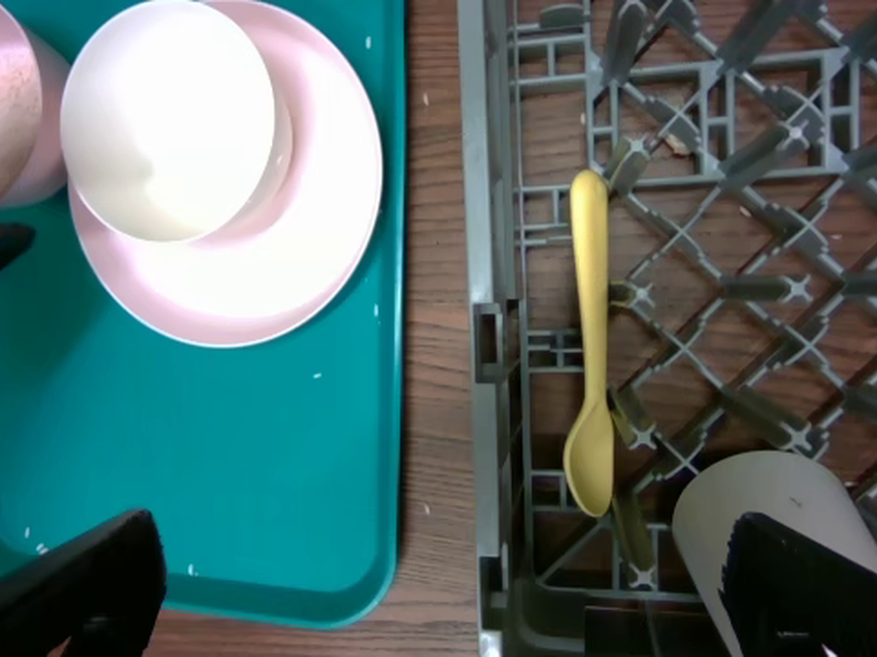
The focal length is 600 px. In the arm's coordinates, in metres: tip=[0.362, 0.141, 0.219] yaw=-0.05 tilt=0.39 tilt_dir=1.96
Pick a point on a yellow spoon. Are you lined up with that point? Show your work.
Yellow spoon: pixel (591, 435)
Going straight down, the gripper lands at: (503, 395)
Error right in the image ~ 0.035 m
Error up in the image ~ -0.025 m
Image right, in the arm's axes = (cos(yaw), sin(yaw)) = (cos(-0.05), sin(-0.05)) = (0.999, -0.050)
Image up, in the arm's axes = (-sin(yaw), cos(yaw)) = (0.050, 0.999)
Move = error right * image right + error up * image up = 0.035 * (0.999, -0.050) + (-0.025) * (0.050, 0.999) = (0.034, -0.027) m
Goal = tip + move = (0.362, 0.141) + (0.034, -0.027) = (0.396, 0.114) m
Distance to move = sqrt(0.034**2 + (-0.027)**2) = 0.043 m
Lined up (within 0.02 m)? 0.043 >= 0.02, so no
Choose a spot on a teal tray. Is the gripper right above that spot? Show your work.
Teal tray: pixel (108, 420)
Going straight down, the gripper lands at: (503, 395)
Error right in the image ~ -0.252 m
Error up in the image ~ -0.047 m
Image right, in the arm's axes = (cos(yaw), sin(yaw)) = (cos(-0.05), sin(-0.05)) = (0.999, -0.050)
Image up, in the arm's axes = (-sin(yaw), cos(yaw)) = (0.050, 0.999)
Move = error right * image right + error up * image up = -0.252 * (0.999, -0.050) + (-0.047) * (0.050, 0.999) = (-0.254, -0.034) m
Goal = tip + move = (0.362, 0.141) + (-0.254, -0.034) = (0.108, 0.107) m
Distance to move = sqrt((-0.254)**2 + (-0.034)**2) = 0.256 m
Lined up (within 0.02 m)? 0.256 >= 0.02, so no
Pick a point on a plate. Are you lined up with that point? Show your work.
Plate: pixel (221, 291)
Going straight down, the gripper lands at: (503, 395)
Error right in the image ~ -0.170 m
Error up in the image ~ 0.036 m
Image right, in the arm's axes = (cos(yaw), sin(yaw)) = (cos(-0.05), sin(-0.05)) = (0.999, -0.050)
Image up, in the arm's axes = (-sin(yaw), cos(yaw)) = (0.050, 0.999)
Move = error right * image right + error up * image up = -0.170 * (0.999, -0.050) + 0.036 * (0.050, 0.999) = (-0.168, 0.044) m
Goal = tip + move = (0.362, 0.141) + (-0.168, 0.044) = (0.194, 0.185) m
Distance to move = sqrt((-0.168)**2 + 0.044**2) = 0.174 m
Lined up (within 0.02 m)? 0.174 >= 0.02, so no
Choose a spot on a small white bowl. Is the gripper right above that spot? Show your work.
Small white bowl: pixel (178, 137)
Going straight down, the gripper lands at: (503, 395)
Error right in the image ~ -0.196 m
Error up in the image ~ 0.123 m
Image right, in the arm's axes = (cos(yaw), sin(yaw)) = (cos(-0.05), sin(-0.05)) = (0.999, -0.050)
Image up, in the arm's axes = (-sin(yaw), cos(yaw)) = (0.050, 0.999)
Move = error right * image right + error up * image up = -0.196 * (0.999, -0.050) + 0.123 * (0.050, 0.999) = (-0.190, 0.133) m
Goal = tip + move = (0.362, 0.141) + (-0.190, 0.133) = (0.172, 0.274) m
Distance to move = sqrt((-0.190)**2 + 0.133**2) = 0.232 m
Lined up (within 0.02 m)? 0.232 >= 0.02, so no
